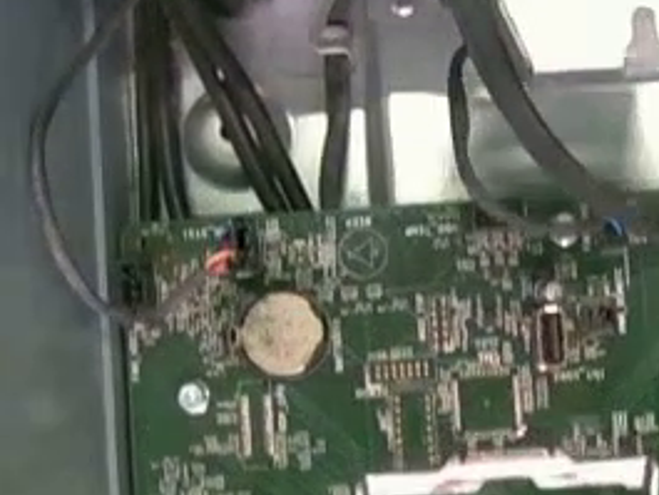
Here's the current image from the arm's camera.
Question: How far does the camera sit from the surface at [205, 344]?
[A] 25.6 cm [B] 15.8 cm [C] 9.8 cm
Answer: A

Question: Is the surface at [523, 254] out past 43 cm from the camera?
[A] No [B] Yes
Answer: A

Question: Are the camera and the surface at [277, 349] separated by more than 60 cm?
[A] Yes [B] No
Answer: B

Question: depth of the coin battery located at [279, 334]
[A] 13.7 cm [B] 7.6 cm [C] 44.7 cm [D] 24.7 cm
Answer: D

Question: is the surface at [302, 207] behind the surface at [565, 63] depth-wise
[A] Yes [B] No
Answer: A

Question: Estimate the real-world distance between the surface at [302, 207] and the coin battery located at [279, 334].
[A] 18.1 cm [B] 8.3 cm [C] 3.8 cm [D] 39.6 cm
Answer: C

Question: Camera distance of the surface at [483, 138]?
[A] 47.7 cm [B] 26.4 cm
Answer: B

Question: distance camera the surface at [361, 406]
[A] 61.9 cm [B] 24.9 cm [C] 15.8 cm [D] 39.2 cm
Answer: B

